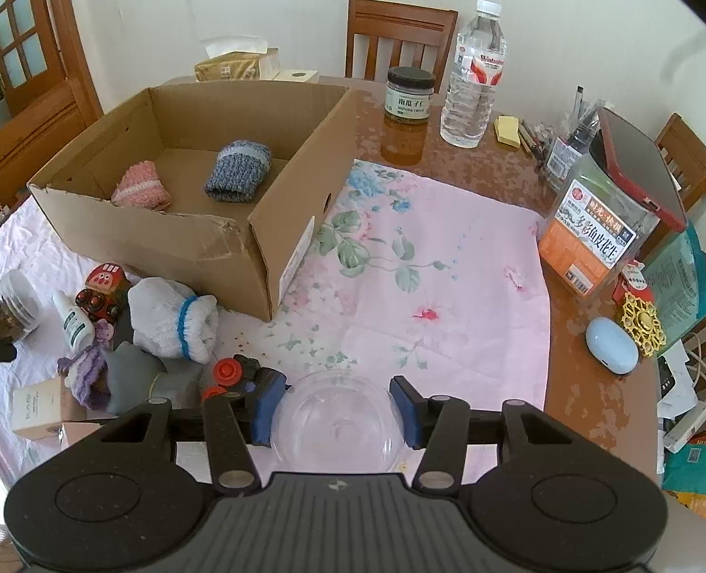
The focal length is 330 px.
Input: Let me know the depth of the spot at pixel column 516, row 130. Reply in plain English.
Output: The spot at pixel column 516, row 130 has a depth from the camera of 0.47 meters.
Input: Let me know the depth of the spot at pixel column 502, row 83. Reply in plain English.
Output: The spot at pixel column 502, row 83 has a depth from the camera of 0.99 meters.
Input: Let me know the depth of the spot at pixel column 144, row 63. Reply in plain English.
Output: The spot at pixel column 144, row 63 has a depth from the camera of 1.26 meters.
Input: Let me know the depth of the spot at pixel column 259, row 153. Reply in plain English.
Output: The spot at pixel column 259, row 153 has a depth from the camera of 0.34 meters.
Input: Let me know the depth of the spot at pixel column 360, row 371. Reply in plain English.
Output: The spot at pixel column 360, row 371 has a depth from the camera of 0.23 meters.
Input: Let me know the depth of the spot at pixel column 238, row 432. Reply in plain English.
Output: The spot at pixel column 238, row 432 has a depth from the camera of 0.07 meters.
